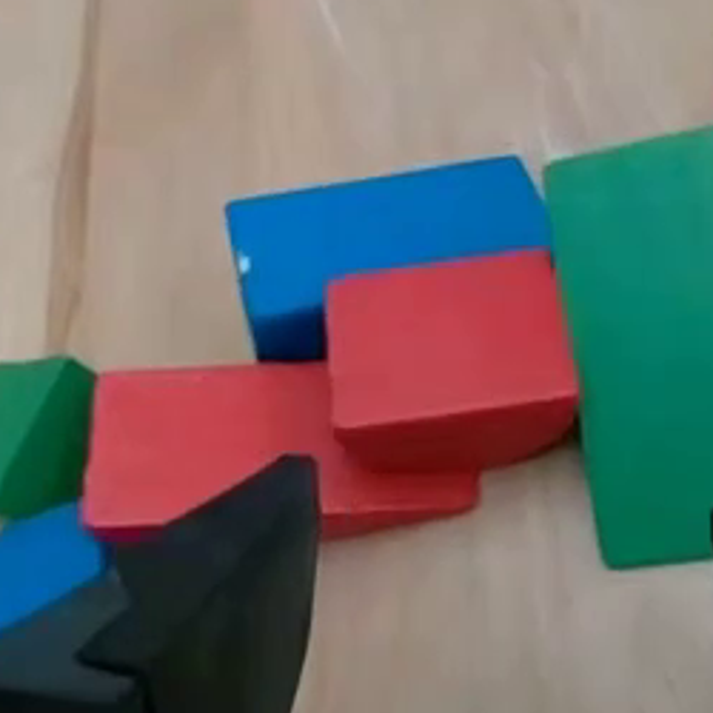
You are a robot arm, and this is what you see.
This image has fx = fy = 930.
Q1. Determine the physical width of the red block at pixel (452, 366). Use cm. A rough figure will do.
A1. 4 cm or so.

